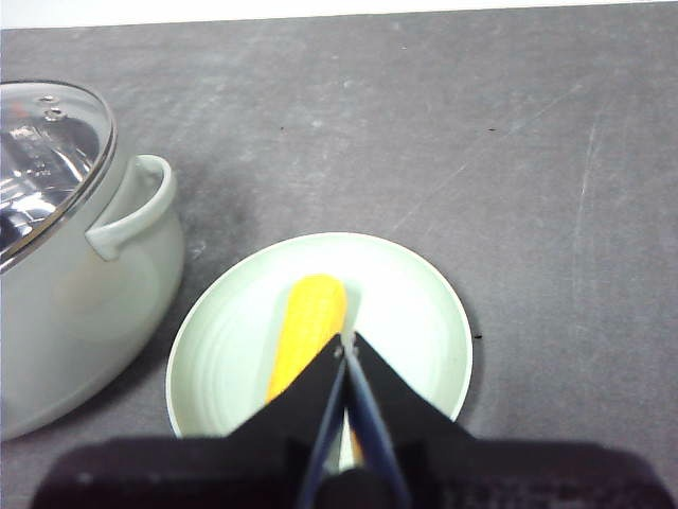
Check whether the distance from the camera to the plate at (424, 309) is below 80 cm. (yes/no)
Yes.
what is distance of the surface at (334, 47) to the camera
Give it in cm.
66.0 cm or so.
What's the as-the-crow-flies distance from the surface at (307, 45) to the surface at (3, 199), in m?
Estimated: 0.433 m.
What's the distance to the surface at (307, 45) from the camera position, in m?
Its depth is about 0.674 m.
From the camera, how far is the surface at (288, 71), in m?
Maybe 0.629 m.
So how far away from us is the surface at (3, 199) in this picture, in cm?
The surface at (3, 199) sits about 41.1 cm away.
